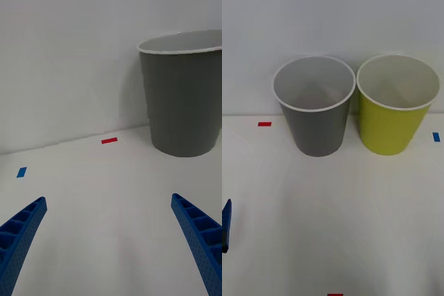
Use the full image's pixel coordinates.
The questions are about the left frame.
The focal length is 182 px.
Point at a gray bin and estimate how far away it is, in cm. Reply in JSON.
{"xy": [182, 95], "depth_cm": 32.1}
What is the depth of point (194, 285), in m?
0.228
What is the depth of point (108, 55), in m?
0.431
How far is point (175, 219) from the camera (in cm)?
30.2
